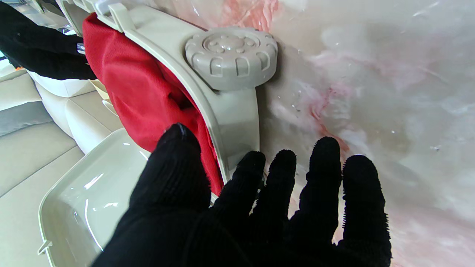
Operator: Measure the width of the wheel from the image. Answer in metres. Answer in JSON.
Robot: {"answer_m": 0.06}
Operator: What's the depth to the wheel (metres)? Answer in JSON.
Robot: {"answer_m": 0.12}
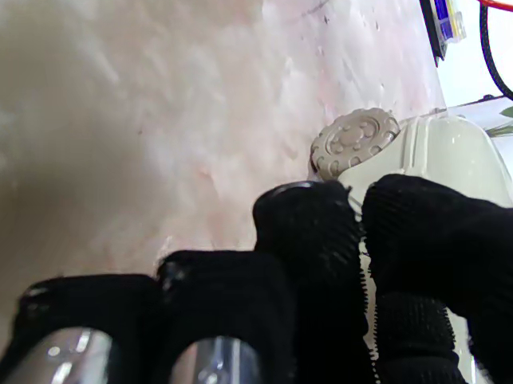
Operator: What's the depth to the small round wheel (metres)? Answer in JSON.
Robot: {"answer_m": 0.26}
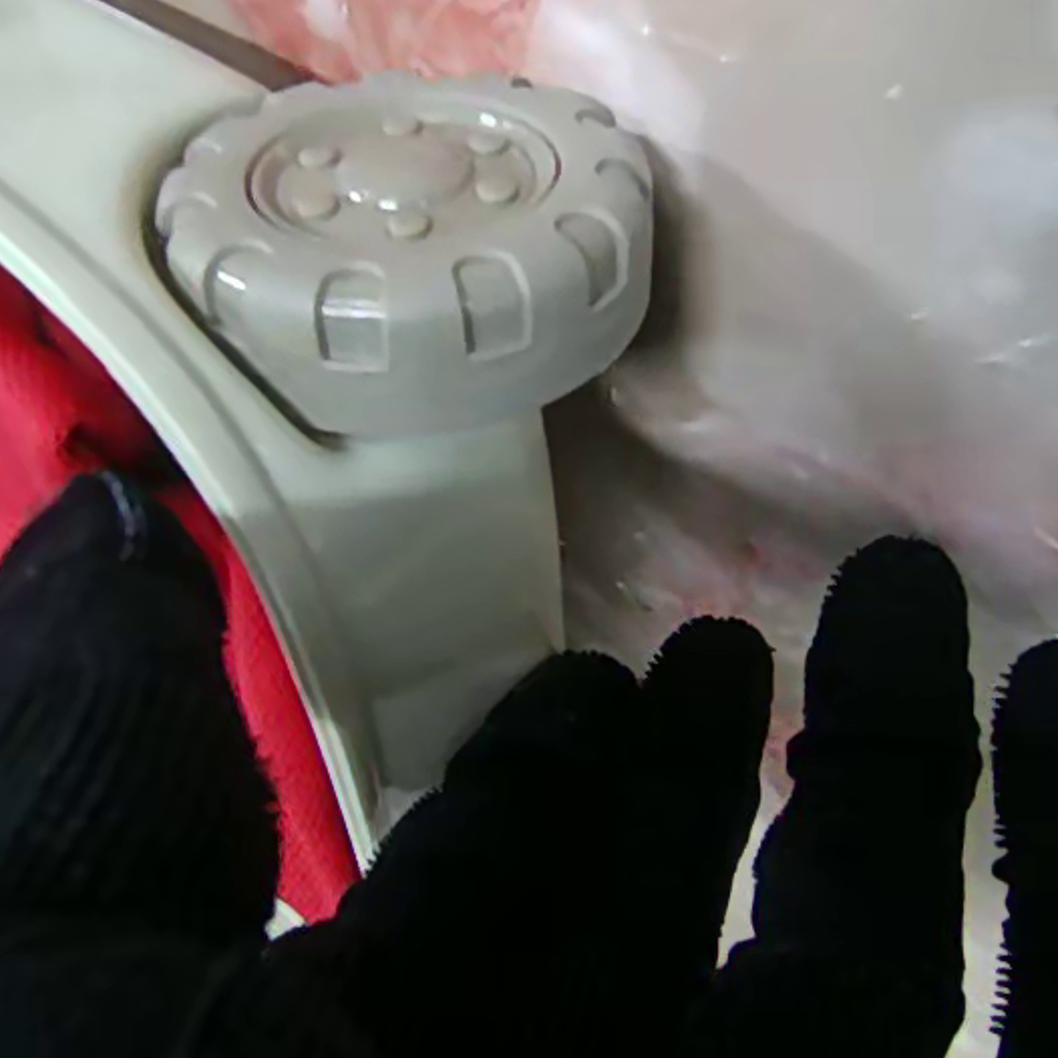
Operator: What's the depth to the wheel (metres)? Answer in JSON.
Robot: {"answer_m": 0.11}
